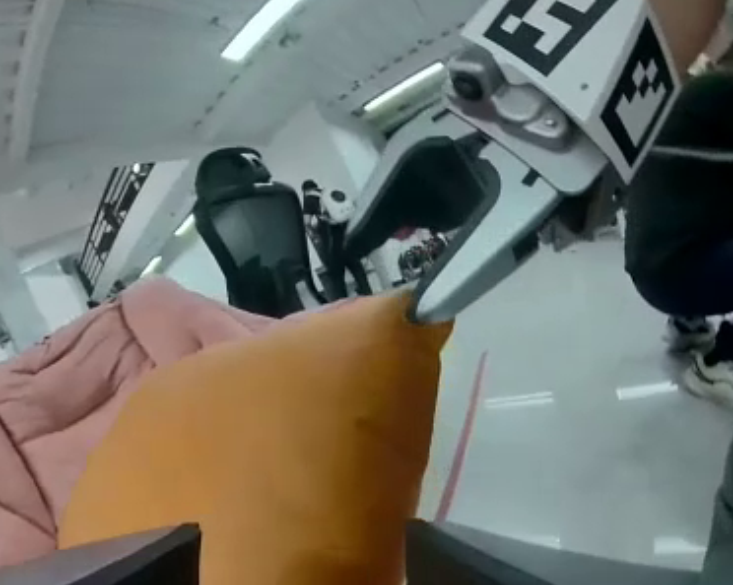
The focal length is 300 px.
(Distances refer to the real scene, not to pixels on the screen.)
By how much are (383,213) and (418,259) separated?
4155 mm

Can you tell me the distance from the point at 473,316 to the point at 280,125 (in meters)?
3.720

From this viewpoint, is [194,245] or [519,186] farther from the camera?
[194,245]

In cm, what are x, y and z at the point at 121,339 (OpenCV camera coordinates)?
(-55.5, 7.7, 53.9)

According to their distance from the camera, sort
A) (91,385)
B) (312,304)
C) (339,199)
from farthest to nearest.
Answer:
(339,199) → (312,304) → (91,385)

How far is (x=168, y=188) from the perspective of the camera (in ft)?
12.236

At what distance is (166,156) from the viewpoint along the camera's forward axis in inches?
112.75

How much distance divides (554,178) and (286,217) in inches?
41.63

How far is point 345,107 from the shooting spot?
14.803 feet

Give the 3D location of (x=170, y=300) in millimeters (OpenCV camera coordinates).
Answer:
(-445, -3, 604)

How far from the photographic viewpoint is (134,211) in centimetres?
409.3

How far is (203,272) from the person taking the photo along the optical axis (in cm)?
502.6

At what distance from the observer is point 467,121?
17.2 centimetres

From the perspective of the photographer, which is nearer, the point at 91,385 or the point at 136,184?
the point at 91,385

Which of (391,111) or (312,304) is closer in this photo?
(312,304)

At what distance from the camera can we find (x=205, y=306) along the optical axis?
22.50 inches

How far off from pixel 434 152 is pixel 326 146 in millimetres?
4291

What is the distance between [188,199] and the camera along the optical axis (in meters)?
4.505

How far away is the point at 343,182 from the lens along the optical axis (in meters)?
4.071

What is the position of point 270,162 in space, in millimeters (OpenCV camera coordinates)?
(-1300, -1936, 4231)

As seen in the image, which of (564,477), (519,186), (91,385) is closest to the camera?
(519,186)

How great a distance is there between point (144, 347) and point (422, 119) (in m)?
0.684

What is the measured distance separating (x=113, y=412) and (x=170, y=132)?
12.059 ft
